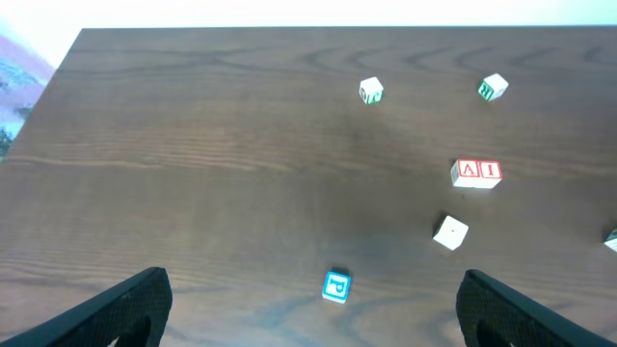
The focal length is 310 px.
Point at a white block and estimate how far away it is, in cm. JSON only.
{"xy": [474, 173], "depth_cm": 44.9}
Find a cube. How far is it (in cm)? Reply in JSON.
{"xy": [371, 88], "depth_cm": 53.4}
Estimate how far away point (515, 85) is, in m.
0.560
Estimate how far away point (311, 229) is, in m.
0.453
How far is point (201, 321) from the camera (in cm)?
40.3
